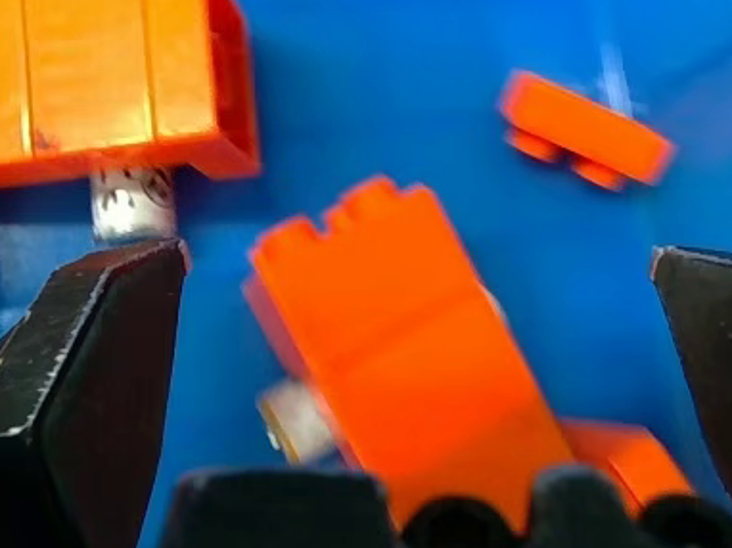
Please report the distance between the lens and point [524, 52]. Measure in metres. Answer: I'd estimate 0.159 m.
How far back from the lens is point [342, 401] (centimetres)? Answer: Approximately 11.3 cm.
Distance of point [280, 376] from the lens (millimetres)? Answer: Somewhere near 137 mm.
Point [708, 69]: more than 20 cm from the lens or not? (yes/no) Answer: no
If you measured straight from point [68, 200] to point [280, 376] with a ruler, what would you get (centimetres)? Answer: Roughly 4.9 cm in a straight line.
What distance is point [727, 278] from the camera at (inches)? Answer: Maybe 3.3 in.
